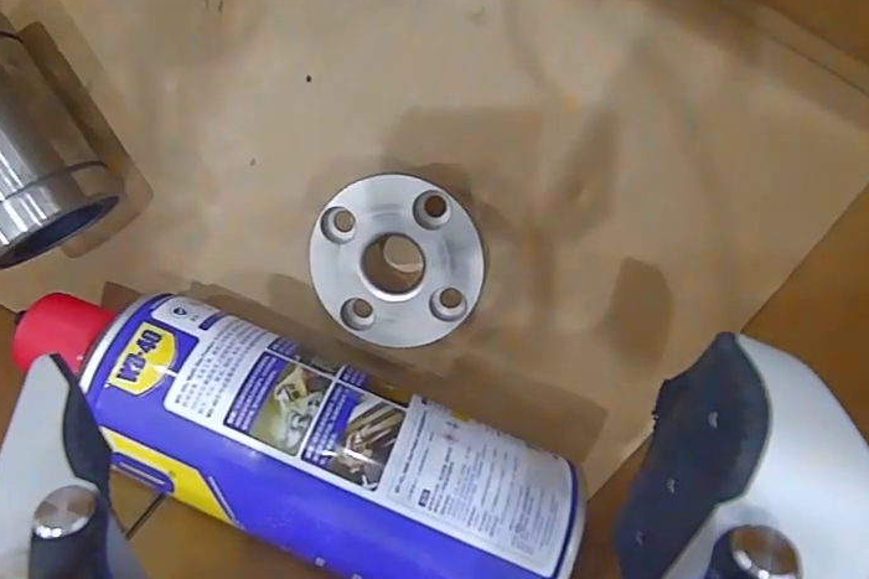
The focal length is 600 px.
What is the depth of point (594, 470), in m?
0.220
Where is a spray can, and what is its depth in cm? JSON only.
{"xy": [428, 507], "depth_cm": 17.4}
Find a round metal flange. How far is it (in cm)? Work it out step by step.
Position in the image: (394, 248)
Endpoints: (310, 260), (485, 260)
Apparent span = 485 - 310 = 175 px
Real span: about 5.6 cm
Distance = focal length * real span / apparent span = 600 * 5.6 / 175 = 19.2 cm
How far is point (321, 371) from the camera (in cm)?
19.4
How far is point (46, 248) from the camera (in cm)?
21.4
